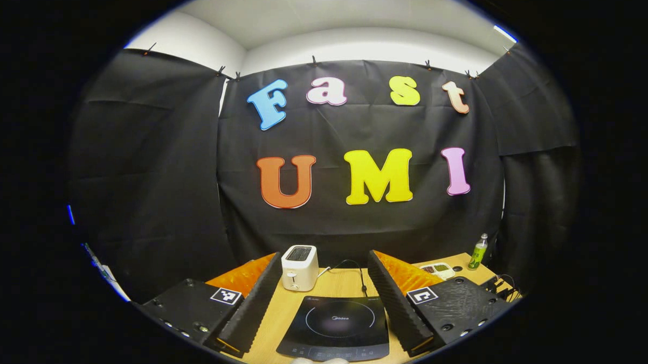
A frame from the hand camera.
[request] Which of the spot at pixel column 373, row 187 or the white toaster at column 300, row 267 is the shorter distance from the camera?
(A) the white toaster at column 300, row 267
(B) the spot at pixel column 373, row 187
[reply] A
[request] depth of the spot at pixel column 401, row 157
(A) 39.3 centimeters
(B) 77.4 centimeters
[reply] B
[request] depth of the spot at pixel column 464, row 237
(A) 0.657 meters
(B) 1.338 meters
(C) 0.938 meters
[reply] A
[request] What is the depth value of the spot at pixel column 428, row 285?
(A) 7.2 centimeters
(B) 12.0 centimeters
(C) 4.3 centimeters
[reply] A
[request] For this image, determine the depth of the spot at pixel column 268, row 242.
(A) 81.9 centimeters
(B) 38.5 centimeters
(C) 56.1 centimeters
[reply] A
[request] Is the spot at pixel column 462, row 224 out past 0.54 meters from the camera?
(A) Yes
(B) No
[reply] A
